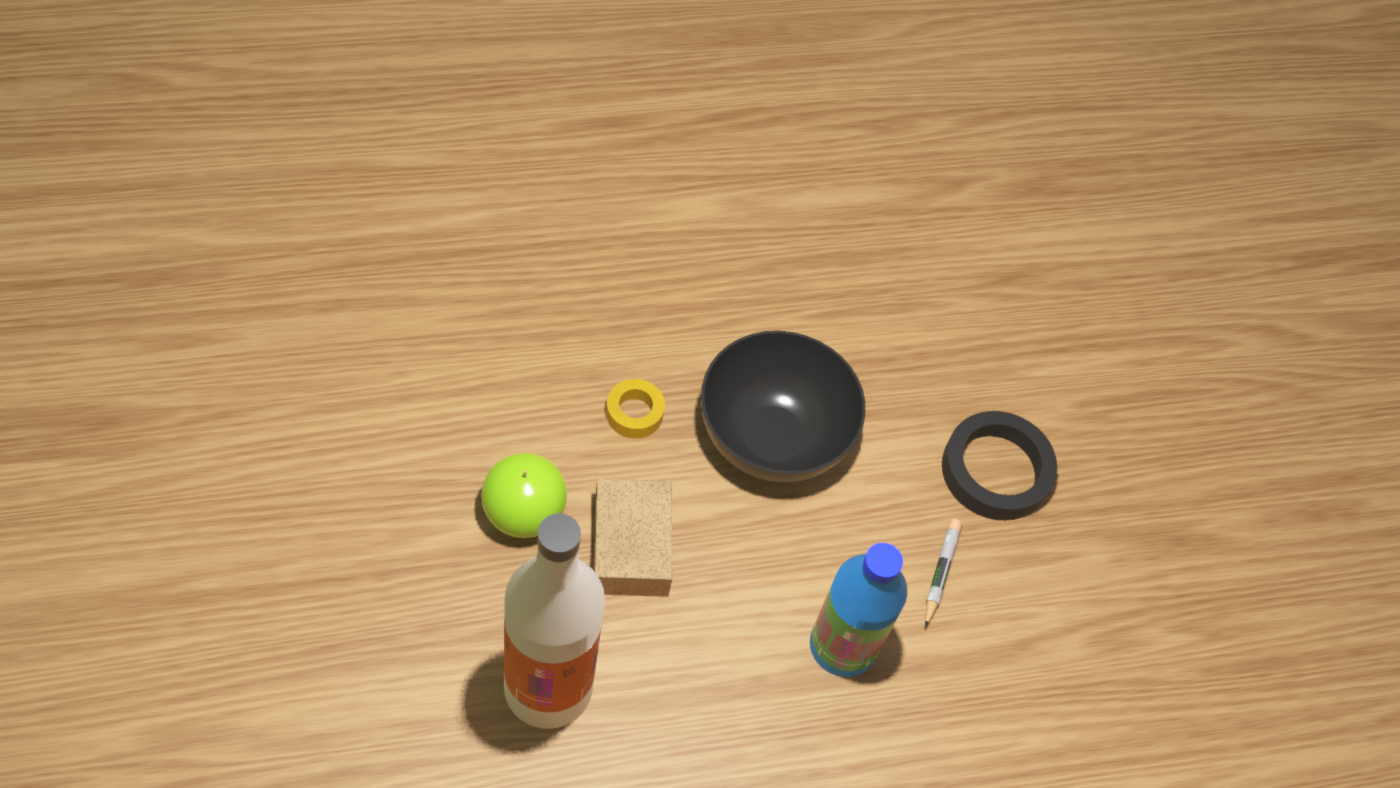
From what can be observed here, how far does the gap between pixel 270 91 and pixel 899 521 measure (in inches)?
31.24

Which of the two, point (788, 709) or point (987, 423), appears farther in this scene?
point (987, 423)

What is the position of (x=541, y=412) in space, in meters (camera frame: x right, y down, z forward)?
(-0.150, 0.018, 1.510)

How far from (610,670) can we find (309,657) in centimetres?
25.7

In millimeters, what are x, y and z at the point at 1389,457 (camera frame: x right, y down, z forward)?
(686, 63, 1586)

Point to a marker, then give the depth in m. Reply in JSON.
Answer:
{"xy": [942, 568], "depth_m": 1.457}

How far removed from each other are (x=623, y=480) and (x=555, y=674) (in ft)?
0.797

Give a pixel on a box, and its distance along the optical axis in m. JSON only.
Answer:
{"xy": [633, 537], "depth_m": 1.410}

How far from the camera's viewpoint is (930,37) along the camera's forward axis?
1815 millimetres

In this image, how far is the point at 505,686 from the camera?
134.2 cm

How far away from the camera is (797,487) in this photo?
149.8cm

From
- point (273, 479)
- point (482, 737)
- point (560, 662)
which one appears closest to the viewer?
point (560, 662)

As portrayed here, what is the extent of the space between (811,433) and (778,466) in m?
0.050

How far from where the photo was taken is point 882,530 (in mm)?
1484

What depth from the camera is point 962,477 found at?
1.494m

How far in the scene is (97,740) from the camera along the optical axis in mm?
1307

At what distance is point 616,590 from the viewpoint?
1412 mm

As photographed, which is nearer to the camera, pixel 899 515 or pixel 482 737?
pixel 482 737

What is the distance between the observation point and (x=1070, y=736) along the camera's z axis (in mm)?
1399
